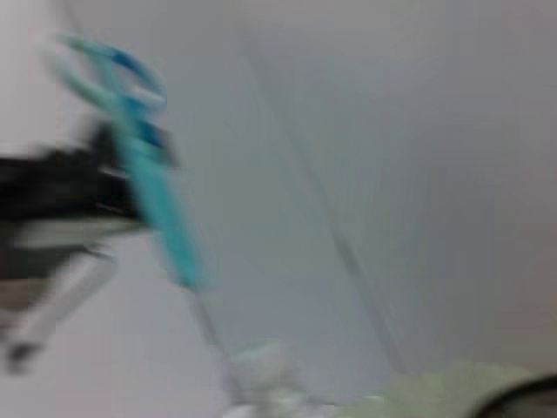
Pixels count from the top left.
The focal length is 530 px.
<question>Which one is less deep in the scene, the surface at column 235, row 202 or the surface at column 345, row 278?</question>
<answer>surface at column 345, row 278</answer>
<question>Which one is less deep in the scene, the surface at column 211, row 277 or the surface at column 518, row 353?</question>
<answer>surface at column 518, row 353</answer>
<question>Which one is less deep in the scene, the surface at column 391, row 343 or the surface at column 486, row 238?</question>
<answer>surface at column 486, row 238</answer>
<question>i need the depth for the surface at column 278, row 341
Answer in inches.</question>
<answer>29.9</answer>
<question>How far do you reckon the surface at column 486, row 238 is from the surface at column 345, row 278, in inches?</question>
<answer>7.3</answer>
